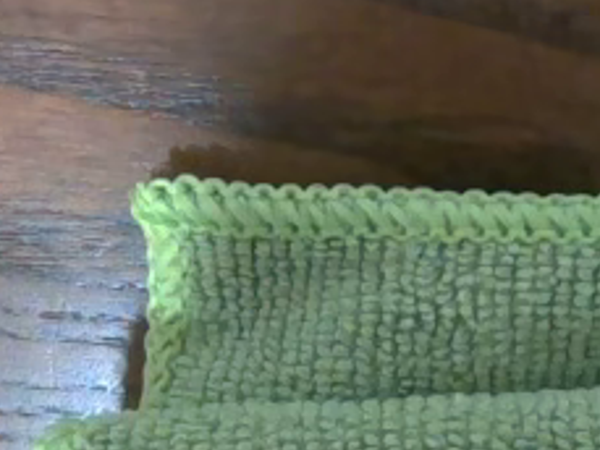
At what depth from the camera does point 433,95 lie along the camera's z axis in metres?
0.084

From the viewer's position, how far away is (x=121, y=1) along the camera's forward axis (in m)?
0.088

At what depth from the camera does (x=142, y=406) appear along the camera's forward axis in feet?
0.295

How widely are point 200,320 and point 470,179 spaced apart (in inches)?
1.20

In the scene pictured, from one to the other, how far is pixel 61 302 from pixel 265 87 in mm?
31

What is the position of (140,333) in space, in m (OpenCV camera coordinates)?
(-0.017, 0.012, 0.093)

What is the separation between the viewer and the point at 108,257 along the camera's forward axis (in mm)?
92

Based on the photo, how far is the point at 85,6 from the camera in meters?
0.088

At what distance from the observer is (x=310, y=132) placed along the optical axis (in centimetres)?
8.7

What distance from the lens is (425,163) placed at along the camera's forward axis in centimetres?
8.5

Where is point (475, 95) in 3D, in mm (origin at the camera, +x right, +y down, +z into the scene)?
(17, -13, 84)

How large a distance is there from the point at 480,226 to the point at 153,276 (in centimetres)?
3.3

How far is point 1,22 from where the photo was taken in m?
0.090

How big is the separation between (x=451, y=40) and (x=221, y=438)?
0.044m

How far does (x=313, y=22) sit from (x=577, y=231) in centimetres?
3.3

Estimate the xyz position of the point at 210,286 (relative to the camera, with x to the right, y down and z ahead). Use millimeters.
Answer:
(-8, 6, 86)

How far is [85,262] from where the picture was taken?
0.304ft

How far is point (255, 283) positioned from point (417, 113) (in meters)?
0.023
